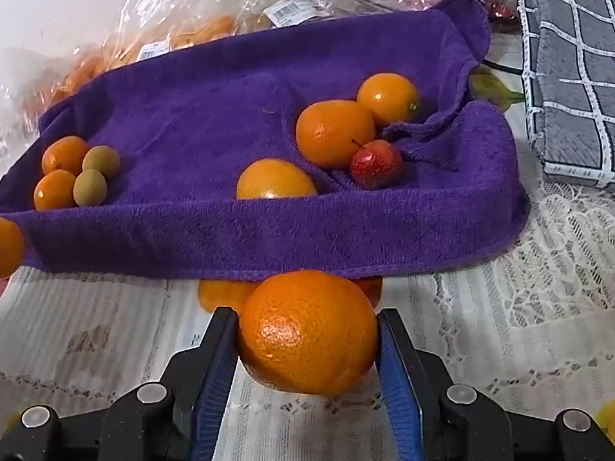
Which of the small round orange fruit at pixel 332,129 or the bigger orange at pixel 307,329 sits with a smaller gap to the image's upper border?
the small round orange fruit
If this photo were printed as a transparency, would the purple towel at pixel 189,117 appear on the left or right when viewed face-down?
right
Of the left or right border of the picture, which does the purple towel at pixel 189,117 sit nearer to?
left
